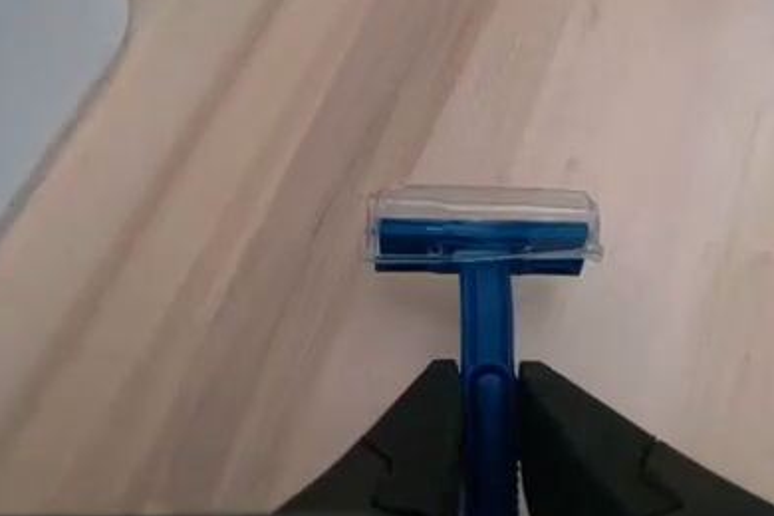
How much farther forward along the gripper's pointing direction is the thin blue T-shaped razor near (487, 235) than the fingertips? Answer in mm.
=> Looks like 11 mm.
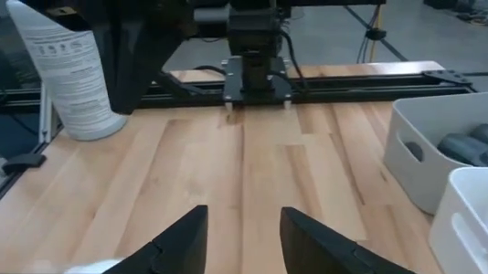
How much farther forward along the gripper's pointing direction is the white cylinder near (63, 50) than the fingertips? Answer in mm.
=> Looks like 344 mm.
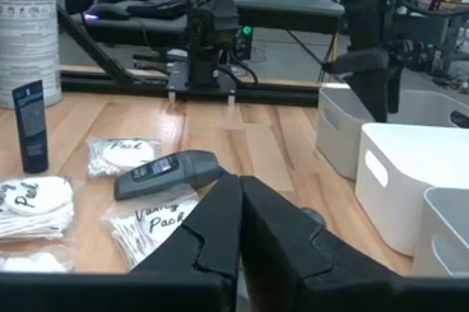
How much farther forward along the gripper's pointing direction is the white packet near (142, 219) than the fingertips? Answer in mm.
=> Looks like 217 mm.
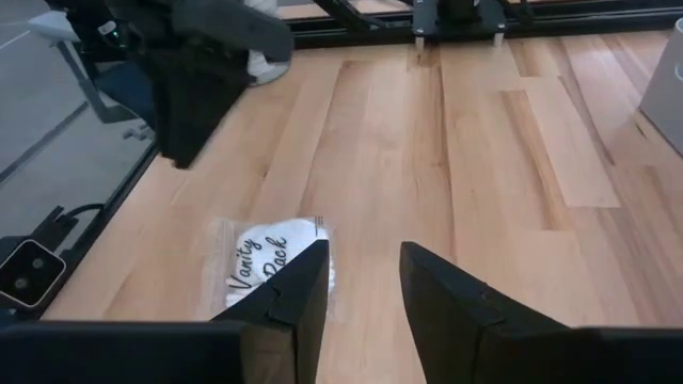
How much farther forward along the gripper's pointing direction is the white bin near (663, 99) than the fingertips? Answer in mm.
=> Looks like 238 mm.
